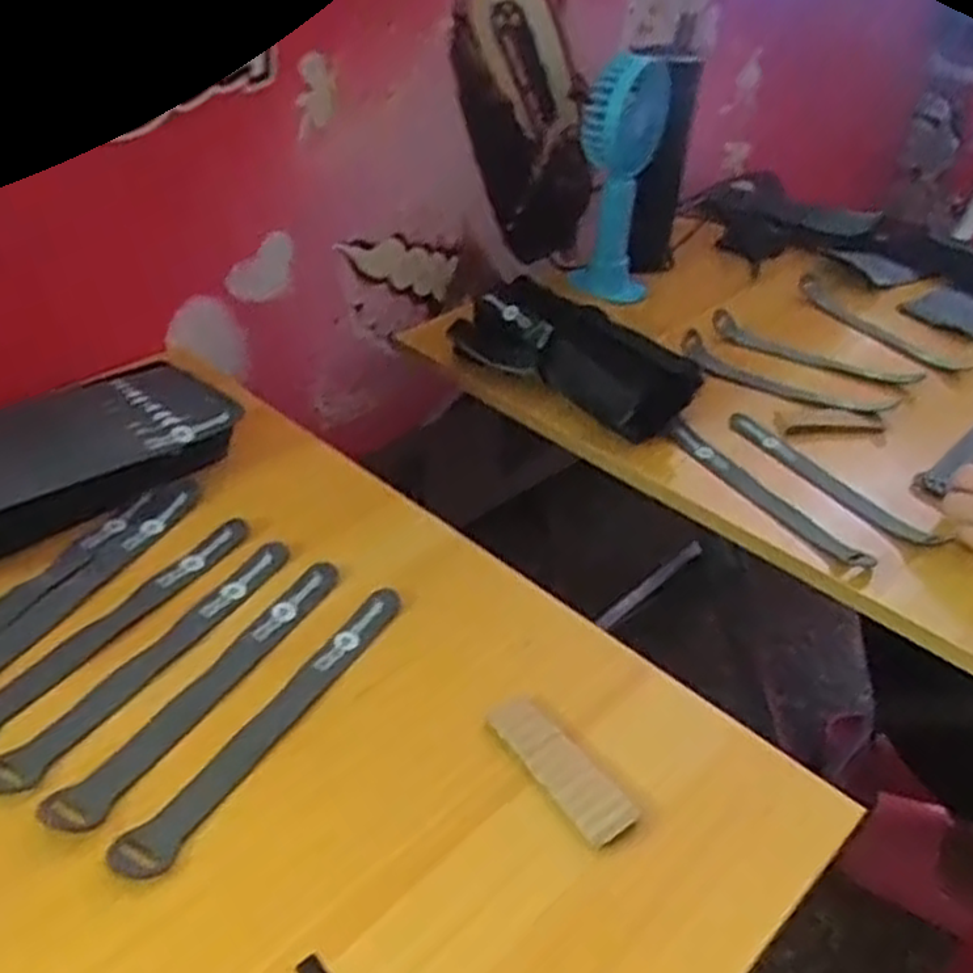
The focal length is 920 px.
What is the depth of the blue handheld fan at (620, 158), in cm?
85.2
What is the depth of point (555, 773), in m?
0.426
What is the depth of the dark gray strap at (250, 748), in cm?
45.1
